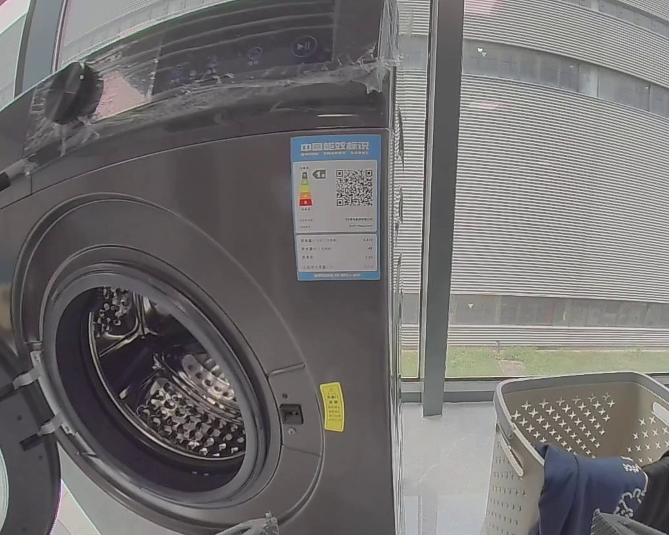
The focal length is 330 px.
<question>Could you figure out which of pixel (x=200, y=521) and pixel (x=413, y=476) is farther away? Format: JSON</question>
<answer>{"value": "pixel (x=413, y=476)"}</answer>
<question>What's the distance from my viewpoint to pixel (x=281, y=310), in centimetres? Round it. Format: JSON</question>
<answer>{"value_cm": 29}</answer>
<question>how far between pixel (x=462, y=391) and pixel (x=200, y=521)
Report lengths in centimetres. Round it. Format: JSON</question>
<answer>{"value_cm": 90}</answer>
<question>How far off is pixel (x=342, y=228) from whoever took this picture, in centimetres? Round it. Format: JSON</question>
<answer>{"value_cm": 26}</answer>
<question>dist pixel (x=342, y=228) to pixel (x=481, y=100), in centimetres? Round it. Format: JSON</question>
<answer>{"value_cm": 89}</answer>
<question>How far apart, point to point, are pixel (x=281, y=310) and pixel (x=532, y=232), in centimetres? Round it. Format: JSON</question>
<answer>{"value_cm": 95}</answer>
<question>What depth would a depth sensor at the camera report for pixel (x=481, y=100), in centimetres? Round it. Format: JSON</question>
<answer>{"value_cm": 90}</answer>
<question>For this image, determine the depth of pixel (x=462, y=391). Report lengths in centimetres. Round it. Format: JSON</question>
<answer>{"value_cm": 101}</answer>
